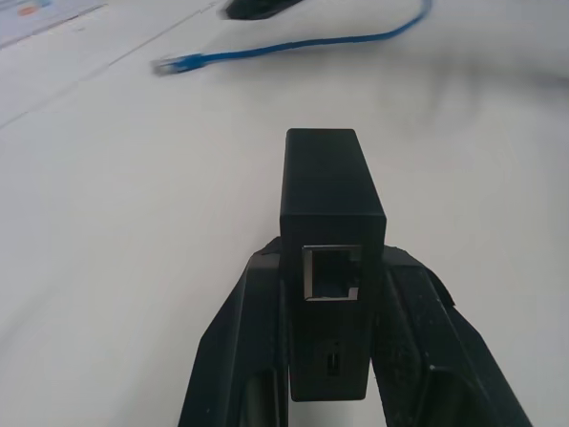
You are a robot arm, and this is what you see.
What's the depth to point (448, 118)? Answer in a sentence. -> The depth of point (448, 118) is 27.2cm.
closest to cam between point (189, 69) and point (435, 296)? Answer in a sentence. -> Comparing how far point (189, 69) and point (435, 296) are from the camera, the nearer is point (435, 296).
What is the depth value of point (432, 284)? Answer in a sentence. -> The estimated depth of point (432, 284) from the camera is 7.1cm.
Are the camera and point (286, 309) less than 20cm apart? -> Yes.
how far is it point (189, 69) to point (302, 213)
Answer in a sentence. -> Point (189, 69) and point (302, 213) sit about 28.0cm from each other.
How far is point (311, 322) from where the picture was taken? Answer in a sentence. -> The distance from the camera to point (311, 322) comes out to 7.6cm.
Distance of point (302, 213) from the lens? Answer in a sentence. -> In this image, the depth of point (302, 213) is roughly 6.9cm.
